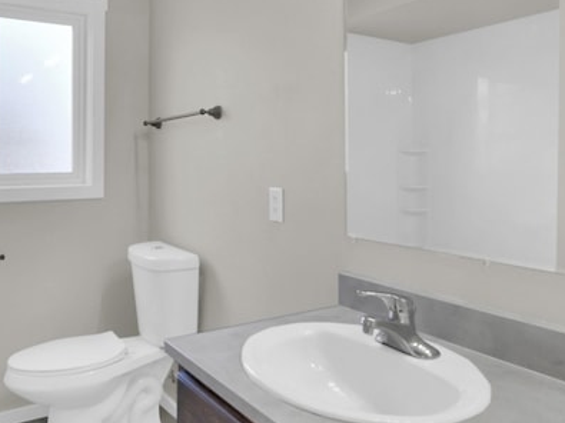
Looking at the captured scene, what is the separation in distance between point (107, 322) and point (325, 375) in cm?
187

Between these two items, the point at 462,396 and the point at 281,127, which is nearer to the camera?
the point at 462,396

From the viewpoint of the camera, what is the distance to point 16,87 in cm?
267

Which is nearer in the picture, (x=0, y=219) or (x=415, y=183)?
(x=415, y=183)

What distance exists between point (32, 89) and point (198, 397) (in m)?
2.12

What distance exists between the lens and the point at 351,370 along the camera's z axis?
1.28 metres

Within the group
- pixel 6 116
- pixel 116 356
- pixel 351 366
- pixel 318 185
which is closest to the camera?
pixel 351 366

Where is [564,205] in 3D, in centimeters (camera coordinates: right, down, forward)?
(53, -1, 113)

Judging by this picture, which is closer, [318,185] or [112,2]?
[318,185]

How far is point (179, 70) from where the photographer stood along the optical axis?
263 cm

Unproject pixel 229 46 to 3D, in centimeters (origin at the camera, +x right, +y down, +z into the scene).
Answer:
(-21, -63, 222)

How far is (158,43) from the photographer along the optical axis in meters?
2.84

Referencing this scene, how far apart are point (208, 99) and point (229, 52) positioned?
24 cm

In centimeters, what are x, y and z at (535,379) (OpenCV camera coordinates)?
(47, 31, 109)

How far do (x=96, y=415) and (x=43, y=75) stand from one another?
64.1 inches

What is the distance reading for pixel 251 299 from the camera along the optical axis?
2.14 m

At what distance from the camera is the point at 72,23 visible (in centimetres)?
281

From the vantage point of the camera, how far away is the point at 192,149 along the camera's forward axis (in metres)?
2.52

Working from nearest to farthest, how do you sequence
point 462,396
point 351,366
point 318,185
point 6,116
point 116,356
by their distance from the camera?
1. point 462,396
2. point 351,366
3. point 318,185
4. point 116,356
5. point 6,116

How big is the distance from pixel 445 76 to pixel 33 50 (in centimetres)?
214

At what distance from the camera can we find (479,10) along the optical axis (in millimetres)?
1242

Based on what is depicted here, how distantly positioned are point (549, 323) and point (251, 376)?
1.92 ft

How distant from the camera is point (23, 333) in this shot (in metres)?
2.63
